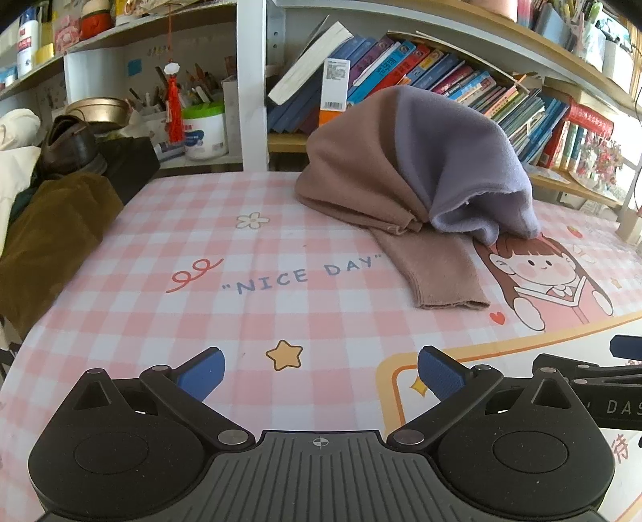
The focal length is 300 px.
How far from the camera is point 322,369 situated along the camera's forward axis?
0.638 feet

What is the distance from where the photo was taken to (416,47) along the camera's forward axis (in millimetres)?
387

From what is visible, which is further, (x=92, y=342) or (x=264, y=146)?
(x=264, y=146)

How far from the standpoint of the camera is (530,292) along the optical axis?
0.263 m

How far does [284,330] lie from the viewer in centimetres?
21.8

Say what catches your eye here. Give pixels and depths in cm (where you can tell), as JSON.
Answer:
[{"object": "dark olive cloth", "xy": [52, 233]}, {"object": "pink checked table cover", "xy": [241, 281], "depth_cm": 25.5}, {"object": "shoe", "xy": [68, 145]}]

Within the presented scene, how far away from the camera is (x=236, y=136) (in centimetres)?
46.6

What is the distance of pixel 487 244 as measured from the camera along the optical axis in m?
0.316

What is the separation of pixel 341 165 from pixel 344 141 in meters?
0.029

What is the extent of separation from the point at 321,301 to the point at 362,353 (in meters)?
0.058

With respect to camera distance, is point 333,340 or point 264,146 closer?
point 333,340

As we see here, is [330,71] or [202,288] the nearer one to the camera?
[202,288]

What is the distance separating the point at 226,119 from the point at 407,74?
1.069 ft

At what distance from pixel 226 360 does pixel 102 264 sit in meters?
0.199

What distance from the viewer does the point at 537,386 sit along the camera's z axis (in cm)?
6.7

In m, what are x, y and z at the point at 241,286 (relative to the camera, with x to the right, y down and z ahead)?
(-0.068, 0.008, 0.249)

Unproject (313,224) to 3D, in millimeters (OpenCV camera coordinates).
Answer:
(-9, -58, 331)

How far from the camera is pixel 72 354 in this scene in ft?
0.577
